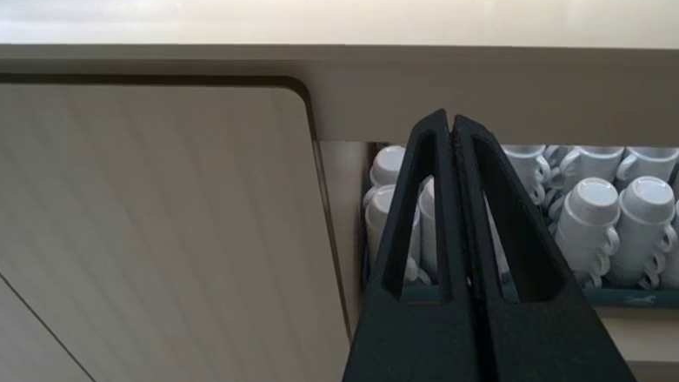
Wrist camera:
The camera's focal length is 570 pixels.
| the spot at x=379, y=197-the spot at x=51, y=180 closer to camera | the spot at x=51, y=180 |
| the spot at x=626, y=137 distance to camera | 455 mm |
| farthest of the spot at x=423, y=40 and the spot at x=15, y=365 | the spot at x=15, y=365 |
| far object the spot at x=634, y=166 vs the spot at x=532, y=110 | the spot at x=634, y=166 |
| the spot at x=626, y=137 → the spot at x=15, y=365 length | 932 mm |
